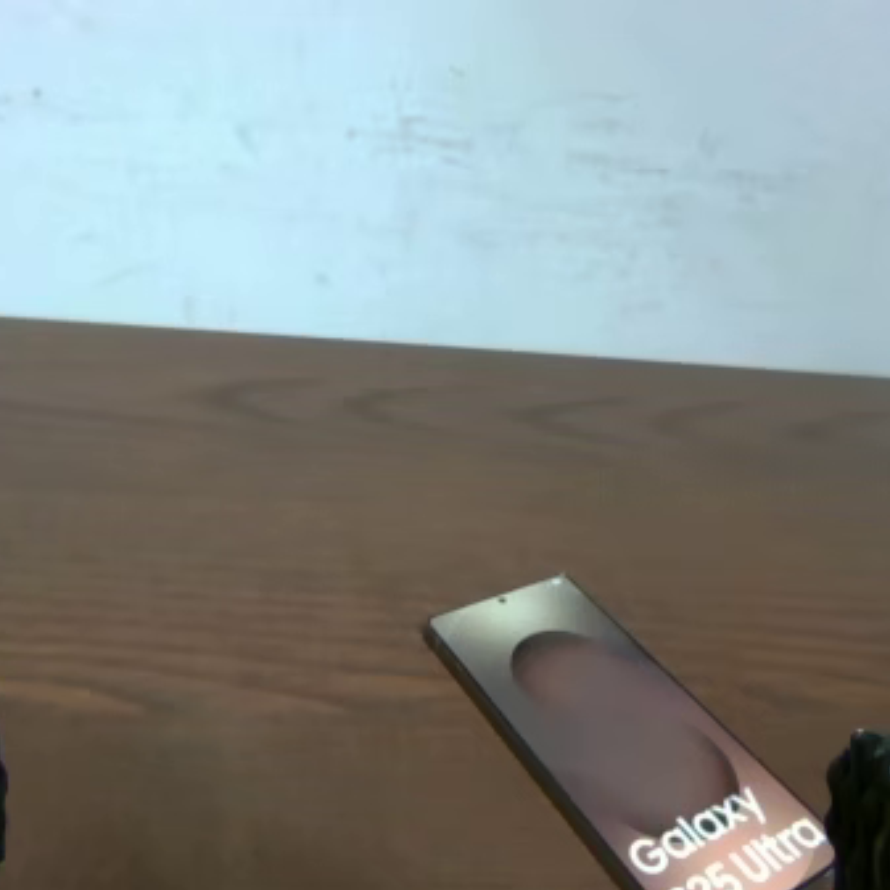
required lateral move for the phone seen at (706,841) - right
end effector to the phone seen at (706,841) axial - 13.2 cm
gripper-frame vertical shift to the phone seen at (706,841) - down by 16.2 cm
